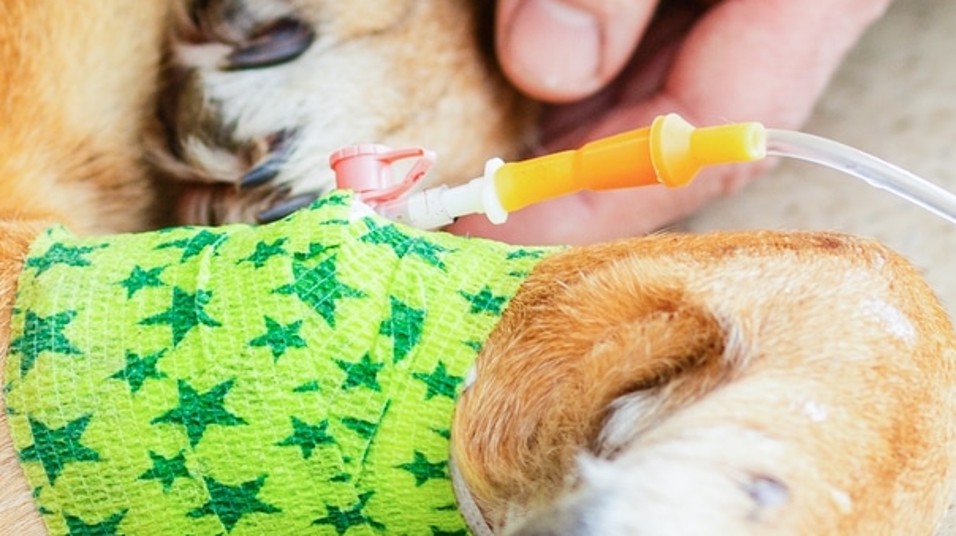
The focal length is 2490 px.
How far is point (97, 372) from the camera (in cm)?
32.9
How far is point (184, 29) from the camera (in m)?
0.43
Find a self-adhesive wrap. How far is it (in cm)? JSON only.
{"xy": [252, 397], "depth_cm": 31.9}
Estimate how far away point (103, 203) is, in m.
0.42
